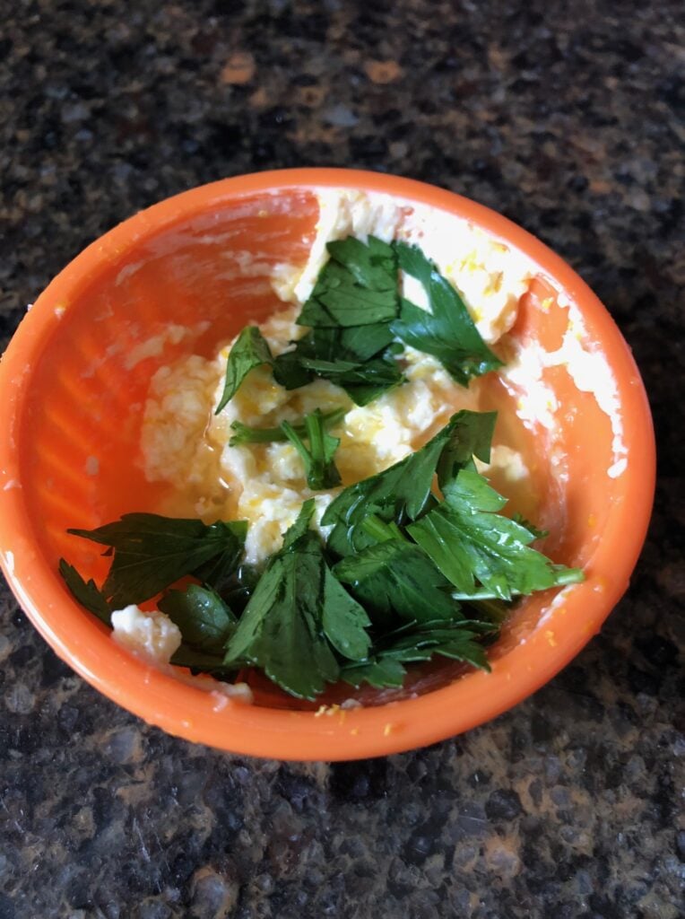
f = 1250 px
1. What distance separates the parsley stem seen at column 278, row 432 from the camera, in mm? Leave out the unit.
212
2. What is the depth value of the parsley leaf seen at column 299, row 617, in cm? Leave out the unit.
18.3
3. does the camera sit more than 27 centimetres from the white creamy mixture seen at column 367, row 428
no
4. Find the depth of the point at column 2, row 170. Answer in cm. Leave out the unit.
25.3
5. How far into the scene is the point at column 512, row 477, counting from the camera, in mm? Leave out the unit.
207
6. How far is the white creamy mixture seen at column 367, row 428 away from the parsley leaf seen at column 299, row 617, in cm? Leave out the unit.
4.0
